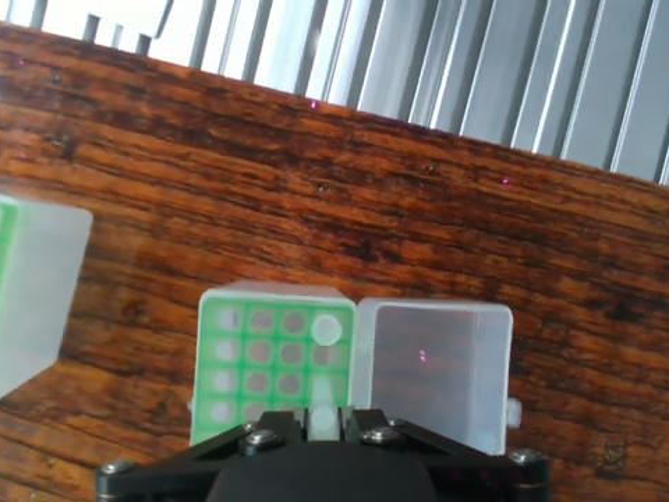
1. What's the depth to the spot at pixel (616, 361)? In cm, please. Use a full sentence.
The spot at pixel (616, 361) sits 48.8 cm from the camera.
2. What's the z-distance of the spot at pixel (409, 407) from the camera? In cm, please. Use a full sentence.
Relative to the camera, the spot at pixel (409, 407) sits at a depth of 47.1 cm.
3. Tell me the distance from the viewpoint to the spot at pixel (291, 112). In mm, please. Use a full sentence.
The camera sees the spot at pixel (291, 112) at a depth of 472 mm.
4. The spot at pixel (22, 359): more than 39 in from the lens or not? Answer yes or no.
no
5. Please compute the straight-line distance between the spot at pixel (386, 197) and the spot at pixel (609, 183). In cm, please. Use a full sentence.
Measured point to point, the spot at pixel (386, 197) and the spot at pixel (609, 183) are 17.1 cm apart.
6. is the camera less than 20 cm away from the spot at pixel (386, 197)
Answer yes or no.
no
